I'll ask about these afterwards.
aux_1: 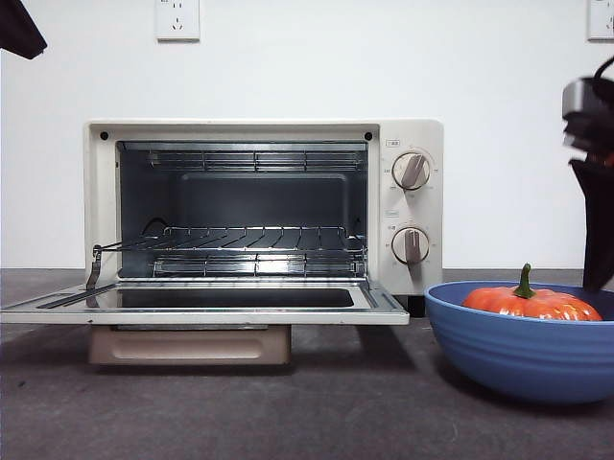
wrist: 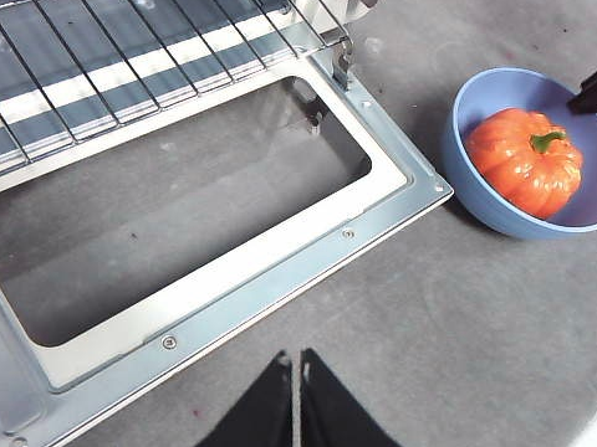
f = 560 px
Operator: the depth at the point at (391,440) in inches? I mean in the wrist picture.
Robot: ~3.2 in
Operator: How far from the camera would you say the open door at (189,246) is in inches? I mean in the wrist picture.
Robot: ~13.7 in
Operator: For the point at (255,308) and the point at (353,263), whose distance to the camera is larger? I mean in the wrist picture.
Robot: the point at (353,263)
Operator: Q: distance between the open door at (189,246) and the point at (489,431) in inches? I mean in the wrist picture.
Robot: ~8.5 in
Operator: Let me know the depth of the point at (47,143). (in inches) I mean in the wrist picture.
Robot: ~12.4 in
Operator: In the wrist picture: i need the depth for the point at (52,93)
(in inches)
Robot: ~12.5 in
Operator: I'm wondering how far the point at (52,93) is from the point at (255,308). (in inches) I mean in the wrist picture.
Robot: ~6.5 in
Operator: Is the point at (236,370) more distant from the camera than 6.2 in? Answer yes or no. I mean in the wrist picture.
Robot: yes
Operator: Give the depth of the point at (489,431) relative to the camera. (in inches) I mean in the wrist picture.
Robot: ~13.6 in
